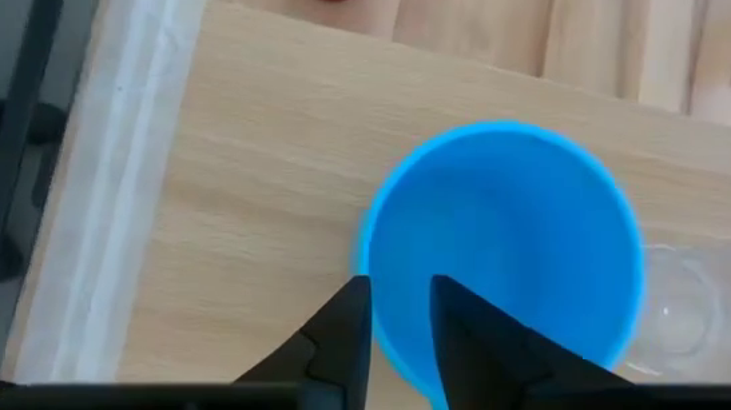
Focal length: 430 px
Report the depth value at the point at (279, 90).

~226 millimeters

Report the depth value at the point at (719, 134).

~252 millimeters

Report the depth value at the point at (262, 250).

~217 millimeters

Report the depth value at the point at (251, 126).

~223 millimeters

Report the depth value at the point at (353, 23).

~380 millimeters

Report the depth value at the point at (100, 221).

~211 millimeters

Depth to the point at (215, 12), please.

~227 millimeters

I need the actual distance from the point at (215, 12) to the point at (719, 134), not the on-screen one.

~293 millimeters

